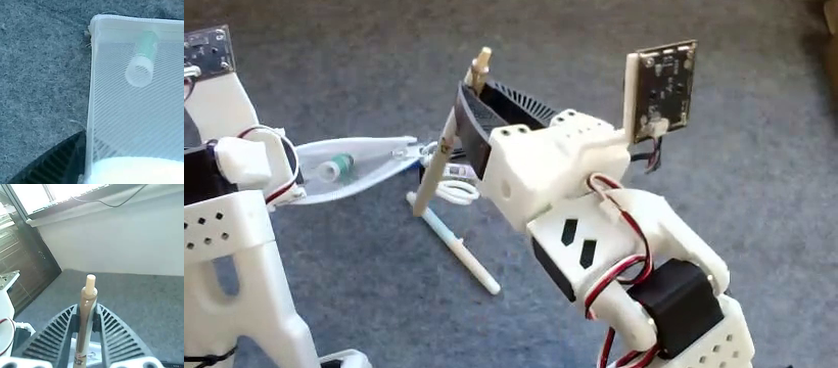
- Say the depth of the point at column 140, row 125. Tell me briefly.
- Along the camera's viewing axis, the point at column 140, row 125 is 25.2 cm out.
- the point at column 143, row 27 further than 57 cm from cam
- No
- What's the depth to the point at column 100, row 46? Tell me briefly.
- Along the camera's viewing axis, the point at column 100, row 46 is 25.5 cm out.
